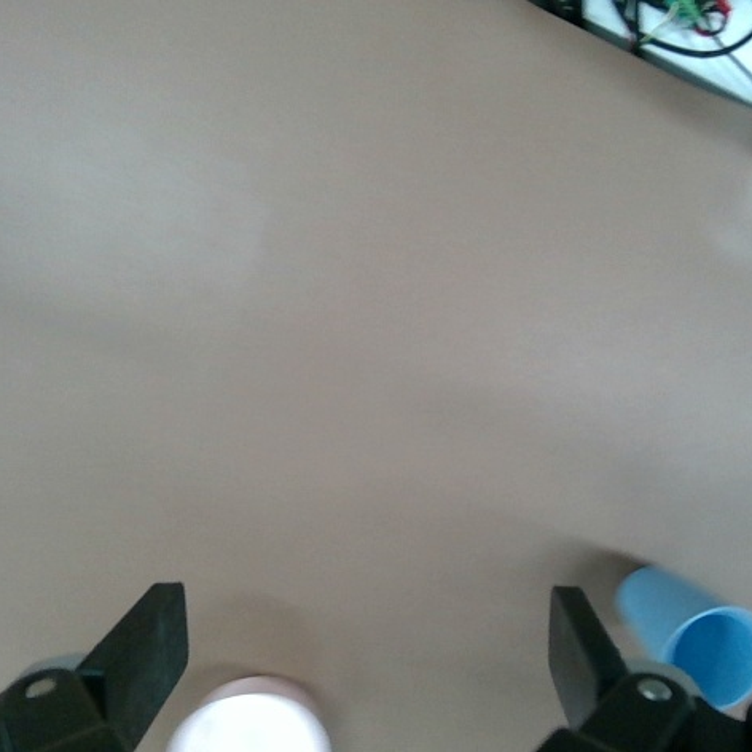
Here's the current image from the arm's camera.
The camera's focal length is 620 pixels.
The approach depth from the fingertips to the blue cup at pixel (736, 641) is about 29.3 centimetres.
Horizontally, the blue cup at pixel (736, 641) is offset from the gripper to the right.
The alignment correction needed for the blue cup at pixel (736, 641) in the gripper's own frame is 26.3 centimetres right and 15.7 centimetres down.
